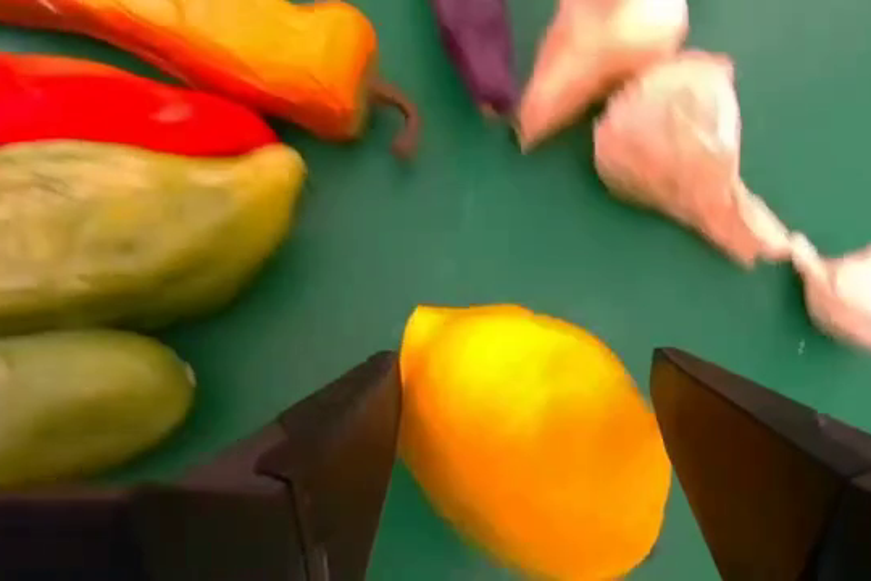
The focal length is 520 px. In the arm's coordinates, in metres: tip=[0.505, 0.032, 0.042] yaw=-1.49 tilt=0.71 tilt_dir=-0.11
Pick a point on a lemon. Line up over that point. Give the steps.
Lemon: pixel (536, 436)
Going straight down, the gripper lands at: (517, 380)
Gap right in the image ≈ 0.003 m
Gap up in the image ≈ -0.011 m
Image right, in the arm's axes = (cos(yaw), sin(yaw)) = (cos(-1.49), sin(-1.49)) = (0.081, -0.997)
Image up, in the arm's axes = (-sin(yaw), cos(yaw)) = (0.997, 0.081)
Move = gap right * image right + gap up * image up = 0.003 * (0.081, -0.997) + (-0.011) * (0.997, 0.081) = (-0.011, -0.004) m
New position = tip + move = (0.505, 0.032) + (-0.011, -0.004) = (0.494, 0.028) m
Length of the move = sqrt((-0.011)^2 + (-0.004)^2) = 0.012 m
Already lined up (within 0.02 m)? 0.012 < 0.02, so yes
